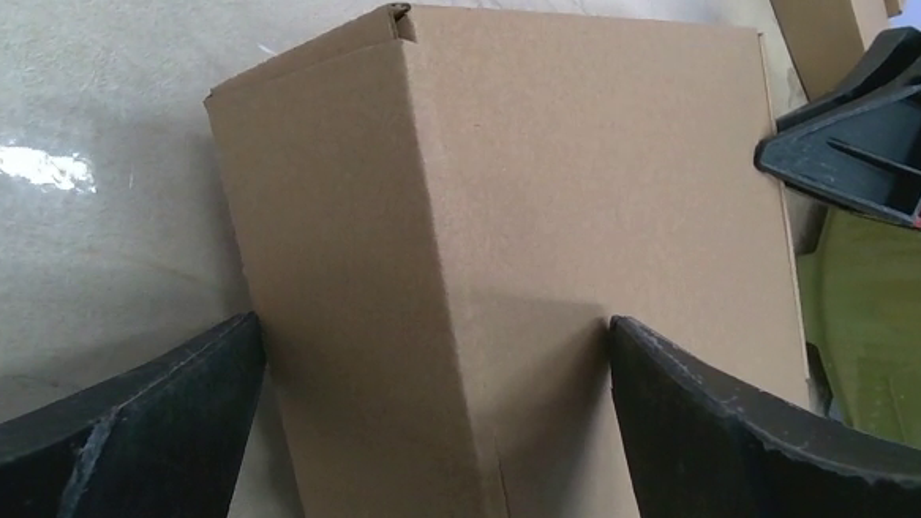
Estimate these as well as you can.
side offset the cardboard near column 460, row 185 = 0.7 cm right
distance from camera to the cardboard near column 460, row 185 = 11.3 cm
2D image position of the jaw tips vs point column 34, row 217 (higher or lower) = lower
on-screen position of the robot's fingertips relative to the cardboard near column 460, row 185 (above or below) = below
